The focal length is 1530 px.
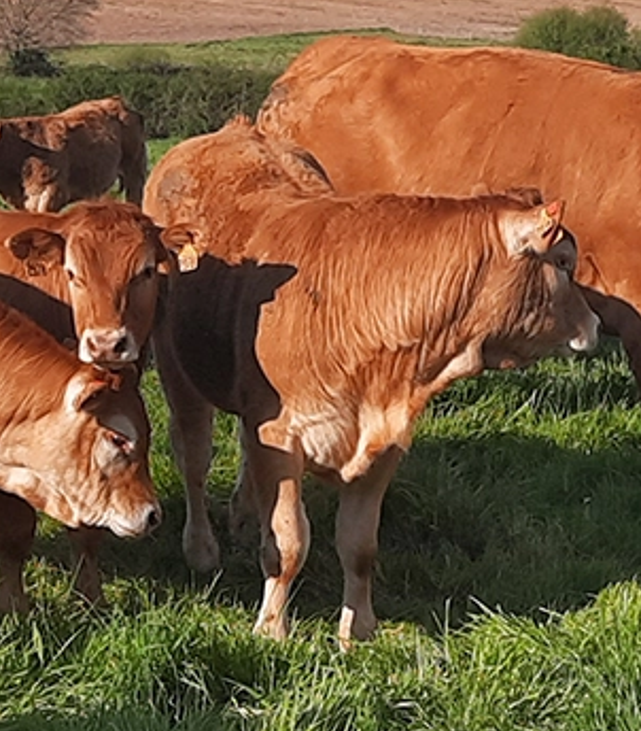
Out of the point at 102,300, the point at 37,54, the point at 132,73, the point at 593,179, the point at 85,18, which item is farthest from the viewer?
the point at 85,18

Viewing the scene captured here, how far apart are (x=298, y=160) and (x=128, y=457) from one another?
8.50 ft

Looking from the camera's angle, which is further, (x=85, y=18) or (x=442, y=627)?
(x=85, y=18)

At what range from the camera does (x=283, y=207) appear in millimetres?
6226

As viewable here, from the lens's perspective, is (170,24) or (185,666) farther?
(170,24)

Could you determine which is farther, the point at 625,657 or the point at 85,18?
the point at 85,18

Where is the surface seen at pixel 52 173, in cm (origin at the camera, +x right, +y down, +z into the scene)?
(-269, -192, 1536)

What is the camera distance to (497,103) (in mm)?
8289

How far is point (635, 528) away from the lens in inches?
262

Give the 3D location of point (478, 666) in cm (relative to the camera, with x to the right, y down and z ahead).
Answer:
(50, 95, 480)

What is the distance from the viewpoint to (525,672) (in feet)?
15.5

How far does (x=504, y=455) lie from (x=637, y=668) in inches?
118

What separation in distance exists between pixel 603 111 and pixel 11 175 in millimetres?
8579

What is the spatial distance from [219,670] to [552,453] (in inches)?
122

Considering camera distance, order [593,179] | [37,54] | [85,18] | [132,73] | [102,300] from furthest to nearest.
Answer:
[85,18] → [37,54] → [132,73] → [593,179] → [102,300]

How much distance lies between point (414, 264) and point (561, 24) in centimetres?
3520

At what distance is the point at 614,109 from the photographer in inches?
312

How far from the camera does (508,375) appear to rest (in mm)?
8809

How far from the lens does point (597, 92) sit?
806 cm

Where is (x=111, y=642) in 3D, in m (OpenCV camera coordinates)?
(-0.67, 0.88, 4.90)

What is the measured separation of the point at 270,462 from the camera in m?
5.67

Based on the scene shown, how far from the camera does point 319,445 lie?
5.61 meters

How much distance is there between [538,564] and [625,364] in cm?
325
